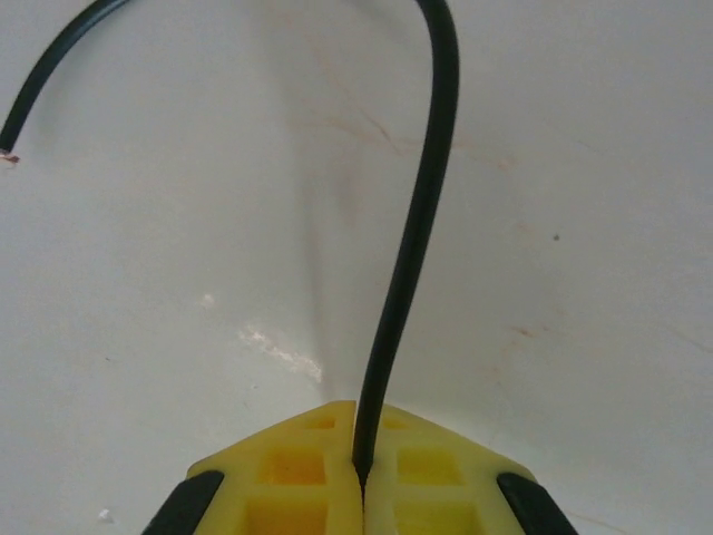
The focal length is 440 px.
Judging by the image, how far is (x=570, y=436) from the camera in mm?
96

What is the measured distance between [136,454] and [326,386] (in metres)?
0.061

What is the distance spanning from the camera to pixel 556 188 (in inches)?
3.37

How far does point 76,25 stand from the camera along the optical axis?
0.310ft

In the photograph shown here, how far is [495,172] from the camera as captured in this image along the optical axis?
87 millimetres

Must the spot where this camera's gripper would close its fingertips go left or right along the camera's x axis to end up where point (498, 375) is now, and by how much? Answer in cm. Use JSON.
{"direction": "right", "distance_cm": 3.0}

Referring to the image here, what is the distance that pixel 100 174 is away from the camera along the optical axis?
4.10 inches

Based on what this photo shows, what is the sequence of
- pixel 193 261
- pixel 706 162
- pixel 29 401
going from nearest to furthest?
pixel 706 162 < pixel 193 261 < pixel 29 401

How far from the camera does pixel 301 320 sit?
10.2 cm

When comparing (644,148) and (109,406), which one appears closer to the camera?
(644,148)

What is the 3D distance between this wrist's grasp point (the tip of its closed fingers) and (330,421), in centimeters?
1.4

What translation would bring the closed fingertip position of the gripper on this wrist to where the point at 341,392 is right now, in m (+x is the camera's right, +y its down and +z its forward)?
(-0.004, -0.004, 0.010)

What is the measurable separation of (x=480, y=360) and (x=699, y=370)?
0.140 ft

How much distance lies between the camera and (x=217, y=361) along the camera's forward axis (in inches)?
4.29

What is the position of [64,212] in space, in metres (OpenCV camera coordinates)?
(-0.073, -0.014, 0.108)

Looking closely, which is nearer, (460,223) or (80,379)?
(460,223)

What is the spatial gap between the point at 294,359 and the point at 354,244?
32 mm

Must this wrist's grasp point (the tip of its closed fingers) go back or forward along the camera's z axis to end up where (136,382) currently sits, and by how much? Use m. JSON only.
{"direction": "forward", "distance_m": 0.022}

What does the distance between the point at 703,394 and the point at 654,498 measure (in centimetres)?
2.6

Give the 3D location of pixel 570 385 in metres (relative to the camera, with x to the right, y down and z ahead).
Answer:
(0.046, 0.025, 0.093)

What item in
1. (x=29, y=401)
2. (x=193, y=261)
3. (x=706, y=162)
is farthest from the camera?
(x=29, y=401)

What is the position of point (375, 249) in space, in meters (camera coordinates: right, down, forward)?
(0.005, -0.004, 0.095)

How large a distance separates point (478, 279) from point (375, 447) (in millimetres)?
41

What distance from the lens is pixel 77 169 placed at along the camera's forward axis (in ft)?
0.345

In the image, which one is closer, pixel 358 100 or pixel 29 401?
pixel 358 100

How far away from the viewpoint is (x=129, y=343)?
0.371ft

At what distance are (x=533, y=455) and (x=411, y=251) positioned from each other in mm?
62
